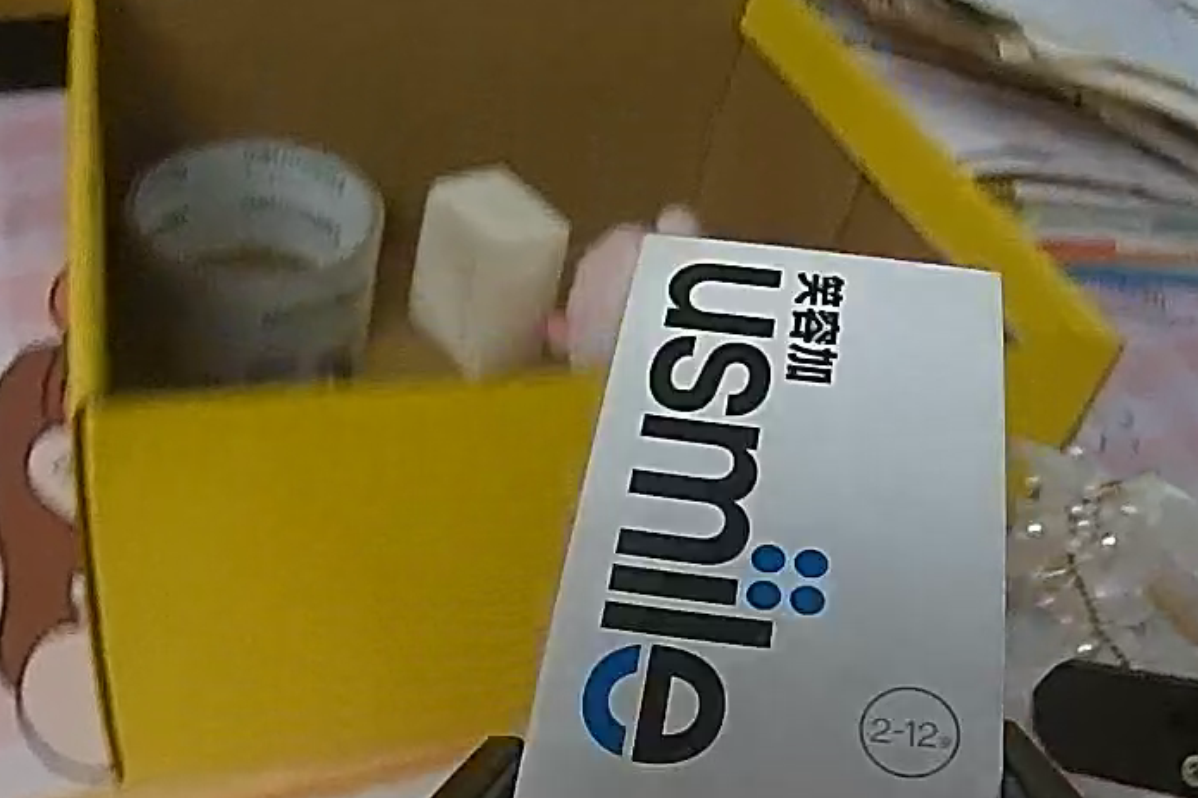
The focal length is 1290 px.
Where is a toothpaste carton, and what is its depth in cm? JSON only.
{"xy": [785, 638], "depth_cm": 13.7}
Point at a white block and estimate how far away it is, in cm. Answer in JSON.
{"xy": [492, 268], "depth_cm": 38.7}
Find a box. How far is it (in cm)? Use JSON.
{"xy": [345, 535], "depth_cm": 24.0}
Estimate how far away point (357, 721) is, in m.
0.282
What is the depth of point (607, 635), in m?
0.136
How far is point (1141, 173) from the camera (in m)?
0.552
